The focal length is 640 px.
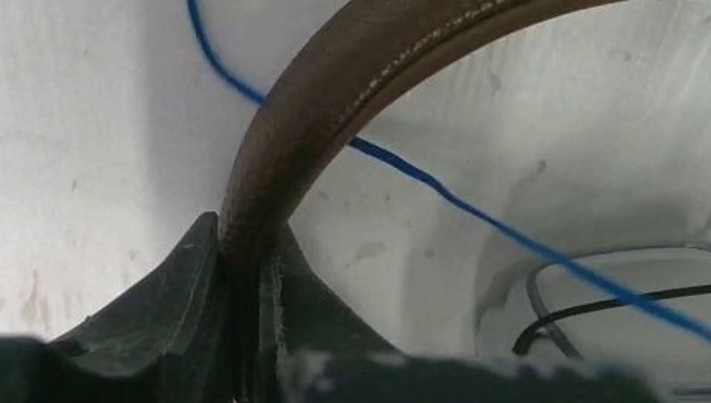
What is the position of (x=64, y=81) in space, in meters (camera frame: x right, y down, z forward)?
(-0.063, -0.026, 0.131)

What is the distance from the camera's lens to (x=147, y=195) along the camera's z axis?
0.493 ft

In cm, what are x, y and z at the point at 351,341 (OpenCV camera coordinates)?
(-0.1, 1.7, 8.0)

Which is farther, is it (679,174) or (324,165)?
(679,174)

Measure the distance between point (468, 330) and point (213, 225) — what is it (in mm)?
86

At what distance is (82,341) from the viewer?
0.074m

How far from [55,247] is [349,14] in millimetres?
97

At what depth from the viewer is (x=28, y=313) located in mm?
169

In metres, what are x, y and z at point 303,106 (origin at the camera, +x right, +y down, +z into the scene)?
(-0.009, -0.015, 0.103)

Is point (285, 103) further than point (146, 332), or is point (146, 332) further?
point (285, 103)

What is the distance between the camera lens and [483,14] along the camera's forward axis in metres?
0.095

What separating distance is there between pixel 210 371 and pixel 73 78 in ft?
0.257

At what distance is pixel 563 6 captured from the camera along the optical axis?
98 mm

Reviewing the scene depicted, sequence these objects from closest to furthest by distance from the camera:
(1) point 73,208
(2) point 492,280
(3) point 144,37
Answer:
(3) point 144,37
(1) point 73,208
(2) point 492,280

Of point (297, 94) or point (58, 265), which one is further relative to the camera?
point (58, 265)

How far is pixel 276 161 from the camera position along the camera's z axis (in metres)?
0.103

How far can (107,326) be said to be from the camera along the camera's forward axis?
7.9 cm

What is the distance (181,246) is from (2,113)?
0.191ft

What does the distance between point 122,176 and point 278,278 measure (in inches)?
2.59

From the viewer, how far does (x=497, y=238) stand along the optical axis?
0.546 ft

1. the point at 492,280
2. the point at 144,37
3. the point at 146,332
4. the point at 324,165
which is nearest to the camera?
the point at 146,332

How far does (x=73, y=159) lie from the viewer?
143 millimetres

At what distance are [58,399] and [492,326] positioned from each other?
6.07 inches
